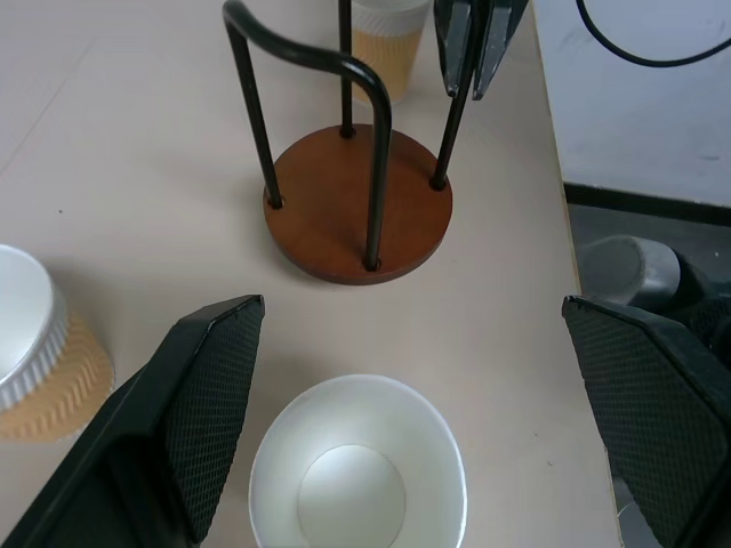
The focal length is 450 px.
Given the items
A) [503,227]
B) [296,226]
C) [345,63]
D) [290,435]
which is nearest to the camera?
[345,63]

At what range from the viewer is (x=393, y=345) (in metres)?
0.272

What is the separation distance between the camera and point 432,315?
0.283 metres

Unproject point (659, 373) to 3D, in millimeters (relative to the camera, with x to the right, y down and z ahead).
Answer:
(46, 15, 70)

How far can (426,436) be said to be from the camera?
181 mm

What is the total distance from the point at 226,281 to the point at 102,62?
0.809 feet

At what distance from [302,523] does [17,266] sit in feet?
0.558

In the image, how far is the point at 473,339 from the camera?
0.279 m

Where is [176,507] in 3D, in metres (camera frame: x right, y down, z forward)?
(-0.028, 0.034, 0.064)

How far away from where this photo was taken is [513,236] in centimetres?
31.8

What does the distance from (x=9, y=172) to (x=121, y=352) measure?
17.1cm

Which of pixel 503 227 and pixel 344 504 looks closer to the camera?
pixel 344 504

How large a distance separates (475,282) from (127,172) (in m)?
0.257

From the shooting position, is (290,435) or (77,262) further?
(77,262)

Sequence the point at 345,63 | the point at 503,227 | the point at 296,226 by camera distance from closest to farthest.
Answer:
the point at 345,63
the point at 296,226
the point at 503,227

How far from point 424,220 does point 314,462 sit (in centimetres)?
13.9

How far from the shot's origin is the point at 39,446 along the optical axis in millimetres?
234

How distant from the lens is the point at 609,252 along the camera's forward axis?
437 millimetres

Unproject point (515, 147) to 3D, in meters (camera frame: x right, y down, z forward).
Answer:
(0.118, -0.103, 0.357)

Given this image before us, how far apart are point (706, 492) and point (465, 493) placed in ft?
0.350

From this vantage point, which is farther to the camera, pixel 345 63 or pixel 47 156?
pixel 47 156

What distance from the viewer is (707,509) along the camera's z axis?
0.061 metres

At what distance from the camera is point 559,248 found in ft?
1.039
